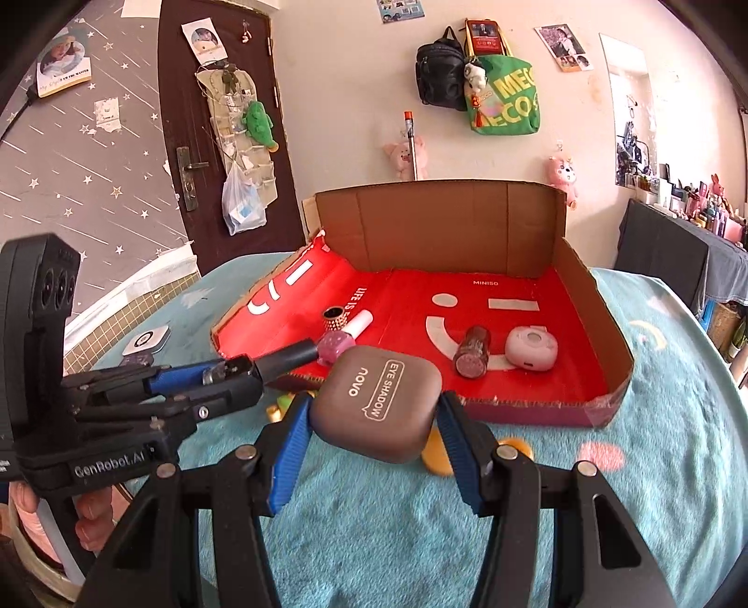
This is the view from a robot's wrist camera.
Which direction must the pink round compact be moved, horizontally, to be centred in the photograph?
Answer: Left.
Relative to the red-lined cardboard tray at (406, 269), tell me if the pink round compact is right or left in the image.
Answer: Right.
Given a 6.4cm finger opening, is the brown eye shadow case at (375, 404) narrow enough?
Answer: Yes.
